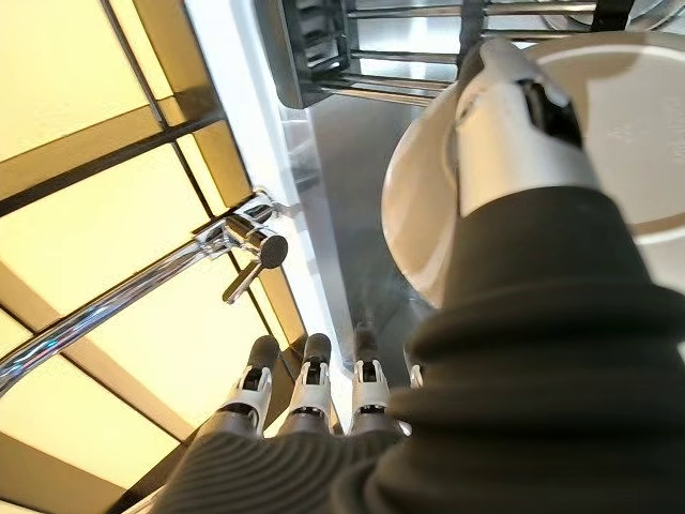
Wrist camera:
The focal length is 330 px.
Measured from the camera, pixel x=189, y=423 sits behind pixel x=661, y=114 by 19.5 in.
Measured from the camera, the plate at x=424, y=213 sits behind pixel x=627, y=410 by 4.6 in.
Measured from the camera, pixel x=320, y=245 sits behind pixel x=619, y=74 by 12.3 in.
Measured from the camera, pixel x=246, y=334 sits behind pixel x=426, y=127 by 17.3 in.
